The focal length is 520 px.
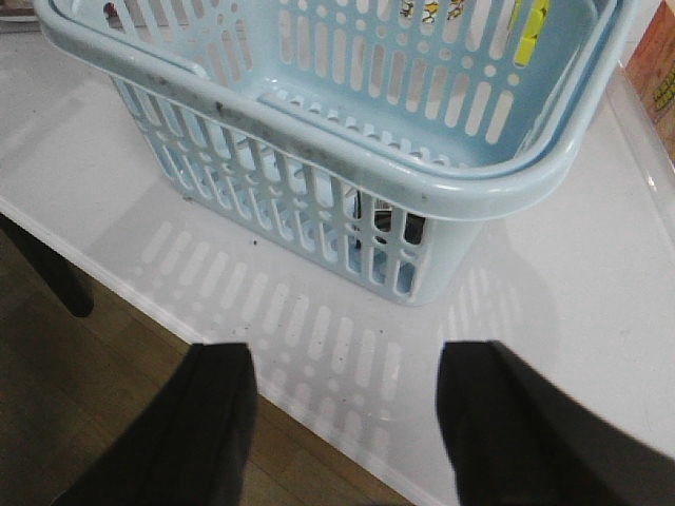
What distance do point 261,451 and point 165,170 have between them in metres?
0.82

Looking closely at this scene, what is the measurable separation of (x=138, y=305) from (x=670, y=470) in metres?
0.38

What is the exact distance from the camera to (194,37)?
0.42 metres

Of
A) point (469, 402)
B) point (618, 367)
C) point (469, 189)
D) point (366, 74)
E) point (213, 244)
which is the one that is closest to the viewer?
point (469, 402)

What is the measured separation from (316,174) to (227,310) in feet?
0.48

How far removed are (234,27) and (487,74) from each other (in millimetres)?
219

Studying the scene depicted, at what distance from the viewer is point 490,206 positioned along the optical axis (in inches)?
8.86

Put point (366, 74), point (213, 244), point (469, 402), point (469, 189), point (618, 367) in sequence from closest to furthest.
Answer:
point (469, 402)
point (469, 189)
point (618, 367)
point (213, 244)
point (366, 74)

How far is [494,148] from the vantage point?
44.6 cm

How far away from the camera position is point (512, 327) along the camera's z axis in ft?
1.27

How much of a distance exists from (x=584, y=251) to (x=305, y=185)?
0.829 feet

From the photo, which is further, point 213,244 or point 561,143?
point 213,244

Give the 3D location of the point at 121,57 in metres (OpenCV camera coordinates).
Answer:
(-0.109, -0.094, 0.270)

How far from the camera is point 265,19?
1.544 feet

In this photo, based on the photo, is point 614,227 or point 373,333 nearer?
point 373,333

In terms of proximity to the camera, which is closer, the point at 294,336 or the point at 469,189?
the point at 469,189

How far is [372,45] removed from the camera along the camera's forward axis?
44.1cm

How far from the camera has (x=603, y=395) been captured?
36.0cm

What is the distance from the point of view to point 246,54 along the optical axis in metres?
0.49

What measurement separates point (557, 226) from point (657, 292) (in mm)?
88

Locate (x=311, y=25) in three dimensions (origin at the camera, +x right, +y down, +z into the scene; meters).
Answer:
(-0.020, -0.189, 0.460)

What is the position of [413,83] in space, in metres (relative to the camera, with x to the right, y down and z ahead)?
(0.072, -0.142, 0.470)

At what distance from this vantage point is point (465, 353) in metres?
0.10
